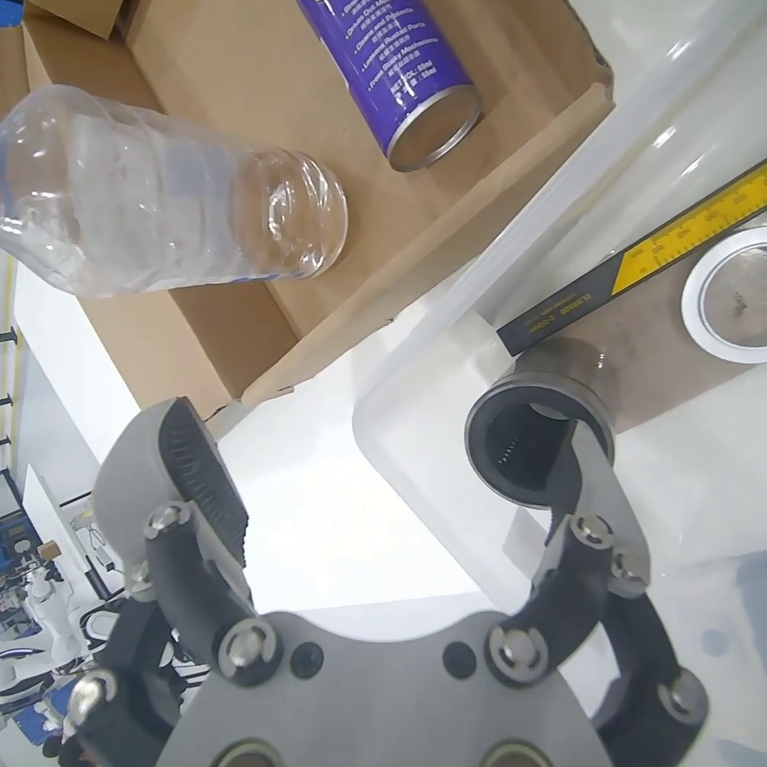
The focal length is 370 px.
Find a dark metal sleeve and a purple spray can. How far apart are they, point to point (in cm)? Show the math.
Dark metal sleeve: pixel (551, 365), depth ≈ 13.5 cm
Purple spray can: pixel (398, 69), depth ≈ 13.0 cm
Offset across the image ≈ 12.5 cm
Depth offset = 13.5 − 13.0 = 0.5 cm
Straight-line distance = √(offset across the image² + depth offset²) = √(12.5² + 0.5²) = 12.5 cm
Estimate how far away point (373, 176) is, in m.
0.193
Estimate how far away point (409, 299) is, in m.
0.192
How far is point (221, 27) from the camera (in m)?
0.206
